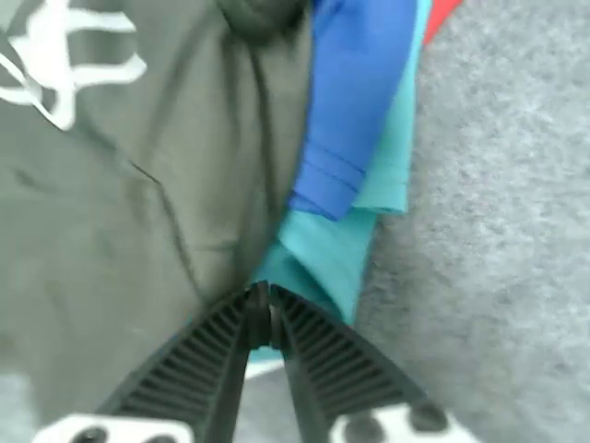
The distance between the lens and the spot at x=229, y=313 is 4.5 inches.
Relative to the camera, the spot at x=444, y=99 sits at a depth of 7.3 inches.
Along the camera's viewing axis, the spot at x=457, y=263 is 6.4 inches out.
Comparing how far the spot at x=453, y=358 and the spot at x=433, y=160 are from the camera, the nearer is the spot at x=453, y=358.
